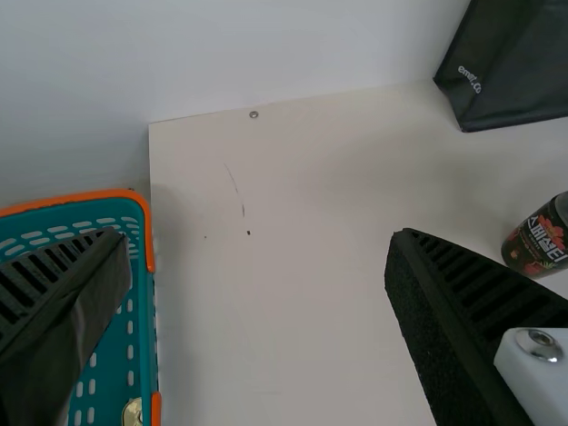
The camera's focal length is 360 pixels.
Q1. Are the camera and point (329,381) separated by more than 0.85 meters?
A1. no

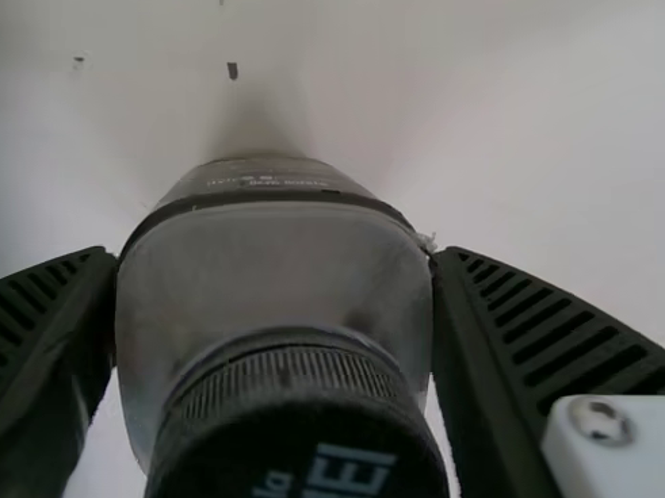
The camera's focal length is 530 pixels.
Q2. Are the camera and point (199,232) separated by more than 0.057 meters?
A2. yes

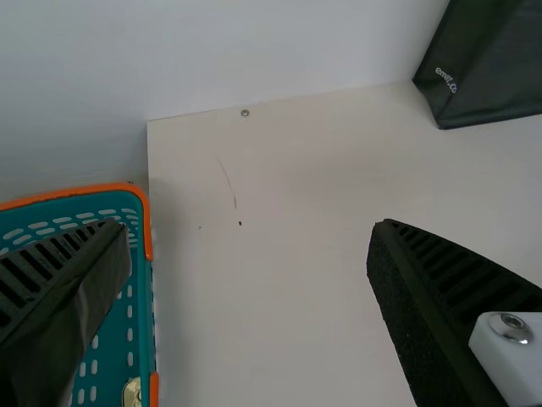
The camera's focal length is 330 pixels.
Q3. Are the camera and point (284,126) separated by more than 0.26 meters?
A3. yes

